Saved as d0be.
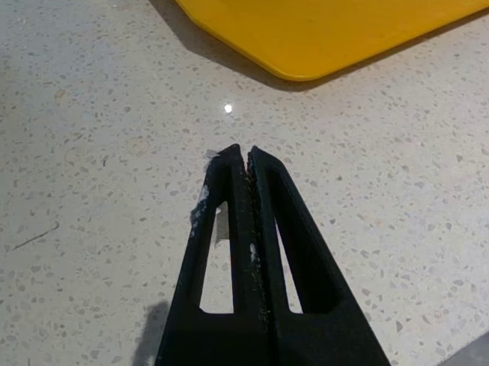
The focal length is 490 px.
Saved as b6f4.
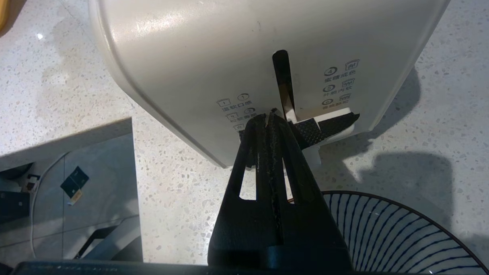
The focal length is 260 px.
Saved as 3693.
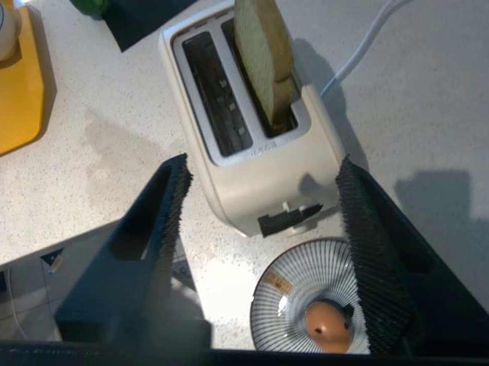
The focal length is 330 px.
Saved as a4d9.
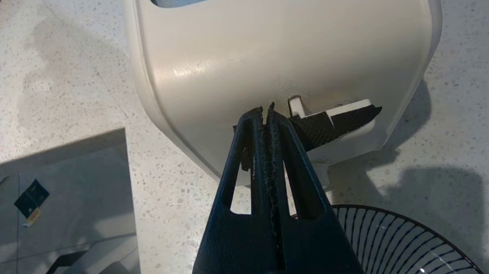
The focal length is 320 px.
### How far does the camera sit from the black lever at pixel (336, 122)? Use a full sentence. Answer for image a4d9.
In camera coordinates, the black lever at pixel (336, 122) has a depth of 125 mm.

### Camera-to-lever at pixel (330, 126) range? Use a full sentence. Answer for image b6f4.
Measured from the camera, the lever at pixel (330, 126) is 124 mm away.

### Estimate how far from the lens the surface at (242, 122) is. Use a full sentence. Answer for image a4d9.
Seen from the camera, the surface at (242, 122) lies at a depth of 118 mm.

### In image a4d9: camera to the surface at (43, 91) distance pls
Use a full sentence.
The distance from the camera to the surface at (43, 91) comes out to 339 mm.

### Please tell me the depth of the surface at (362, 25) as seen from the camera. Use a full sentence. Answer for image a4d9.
Along the camera's viewing axis, the surface at (362, 25) is 118 mm out.

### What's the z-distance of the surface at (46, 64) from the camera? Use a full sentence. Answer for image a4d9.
The camera is separated from the surface at (46, 64) by 349 mm.

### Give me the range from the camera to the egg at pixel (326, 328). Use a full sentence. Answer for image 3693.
From where the picture was taken, the egg at pixel (326, 328) is about 355 mm away.

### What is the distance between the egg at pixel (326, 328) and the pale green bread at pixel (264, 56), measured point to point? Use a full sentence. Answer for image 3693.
Measured point to point, the egg at pixel (326, 328) and the pale green bread at pixel (264, 56) are 283 mm apart.

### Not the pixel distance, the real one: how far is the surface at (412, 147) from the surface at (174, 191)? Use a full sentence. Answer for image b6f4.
The vector from the surface at (412, 147) to the surface at (174, 191) has a length of 205 mm.

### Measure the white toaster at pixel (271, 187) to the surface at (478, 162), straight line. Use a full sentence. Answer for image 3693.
The actual distance between the white toaster at pixel (271, 187) and the surface at (478, 162) is close to 294 mm.

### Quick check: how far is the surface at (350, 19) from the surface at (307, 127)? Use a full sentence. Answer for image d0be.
The direct distance between the surface at (350, 19) and the surface at (307, 127) works out to 112 mm.

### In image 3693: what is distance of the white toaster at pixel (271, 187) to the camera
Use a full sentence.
Relative to the camera, the white toaster at pixel (271, 187) sits at a depth of 280 mm.

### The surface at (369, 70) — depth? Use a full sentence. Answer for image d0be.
The z-distance from the camera to the surface at (369, 70) is 341 mm.

